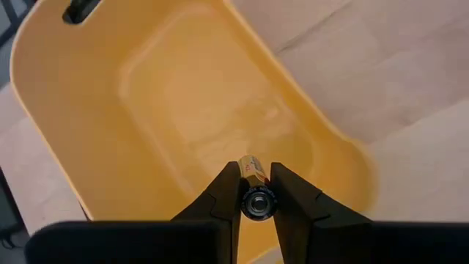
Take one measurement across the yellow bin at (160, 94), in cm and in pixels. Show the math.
Physical span: about 18.9 cm
Opposite edges: (27, 110), (318, 110)
Span in pixels = 318 - 27 = 291 px
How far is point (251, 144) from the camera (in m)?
0.184
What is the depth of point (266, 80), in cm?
17.7
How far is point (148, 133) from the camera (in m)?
0.208
